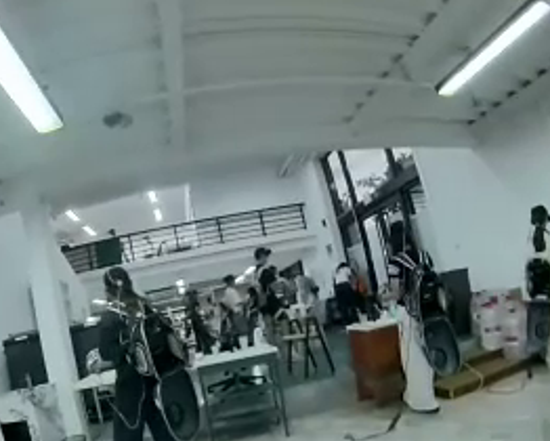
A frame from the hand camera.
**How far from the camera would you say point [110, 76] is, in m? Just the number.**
2.057

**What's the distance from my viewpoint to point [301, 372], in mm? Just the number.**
3246

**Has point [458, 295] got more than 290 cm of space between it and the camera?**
Yes.

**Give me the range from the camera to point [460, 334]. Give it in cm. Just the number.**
381.7

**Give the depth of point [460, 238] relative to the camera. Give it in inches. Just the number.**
185.2

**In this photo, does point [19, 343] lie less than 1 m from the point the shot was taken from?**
No.

